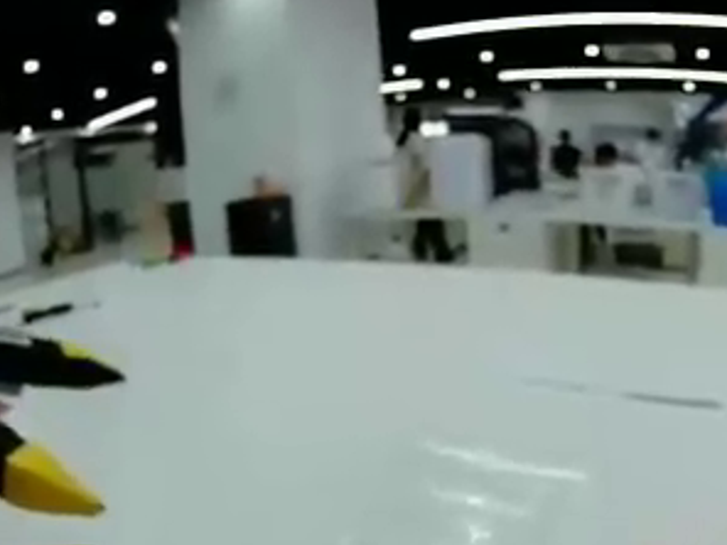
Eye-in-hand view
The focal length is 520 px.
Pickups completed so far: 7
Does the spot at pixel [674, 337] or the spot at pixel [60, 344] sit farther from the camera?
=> the spot at pixel [674, 337]
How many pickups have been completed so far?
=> So far, 7 pickups have been completed.
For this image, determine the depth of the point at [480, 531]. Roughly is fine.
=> ~0.3 m
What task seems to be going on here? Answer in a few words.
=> Possibly picking up a thin object
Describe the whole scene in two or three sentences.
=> A broad, glossy white surface fills the foreground, with dark and yellow pointed gripper tips reaching in from the left and a thin, dark-tipped object lying near the right side. Behind it is a blurry indoor workspace with a thick pale column, desks and a few people. The ceiling is dark with bright strip lights and spotlights.
